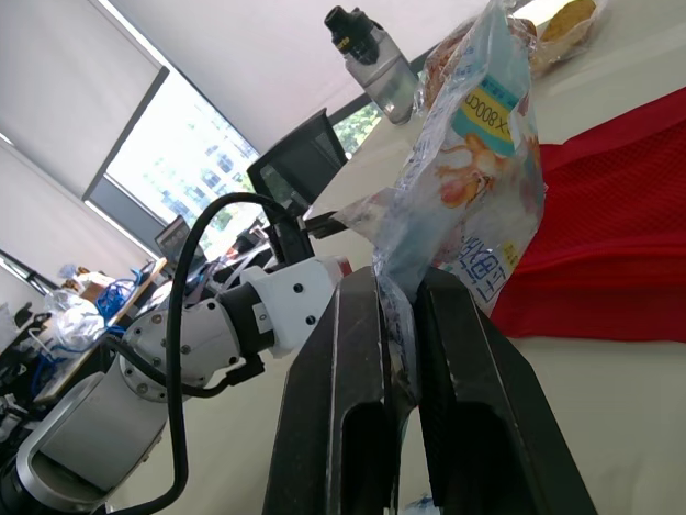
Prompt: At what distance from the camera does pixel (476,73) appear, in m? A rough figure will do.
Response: Pixel (476,73) sits about 0.08 m away.

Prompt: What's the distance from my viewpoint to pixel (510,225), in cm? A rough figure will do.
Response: Looks like 11 cm.

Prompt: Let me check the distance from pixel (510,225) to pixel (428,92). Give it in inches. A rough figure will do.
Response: Approximately 19 in.

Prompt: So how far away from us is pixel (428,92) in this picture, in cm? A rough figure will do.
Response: It's about 55 cm away.

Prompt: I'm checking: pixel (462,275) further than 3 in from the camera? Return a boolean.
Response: true

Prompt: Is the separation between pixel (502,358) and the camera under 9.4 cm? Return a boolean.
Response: true

